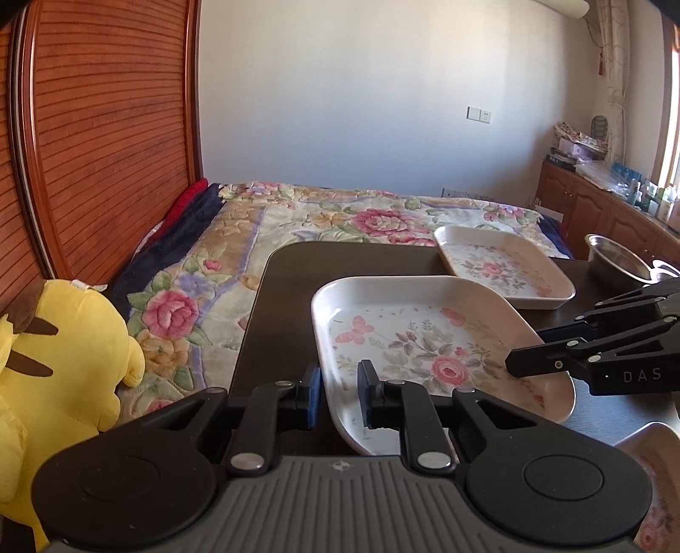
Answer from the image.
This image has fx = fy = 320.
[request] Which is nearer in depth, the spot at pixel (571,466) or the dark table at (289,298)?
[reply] spot at pixel (571,466)
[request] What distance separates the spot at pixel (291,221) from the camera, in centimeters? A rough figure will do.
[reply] 100
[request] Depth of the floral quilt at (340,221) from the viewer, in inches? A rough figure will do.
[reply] 41
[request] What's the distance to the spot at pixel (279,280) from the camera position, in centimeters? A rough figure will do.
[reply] 29
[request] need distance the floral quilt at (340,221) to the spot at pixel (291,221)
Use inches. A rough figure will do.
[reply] 6
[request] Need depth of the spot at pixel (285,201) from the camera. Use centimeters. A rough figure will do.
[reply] 116
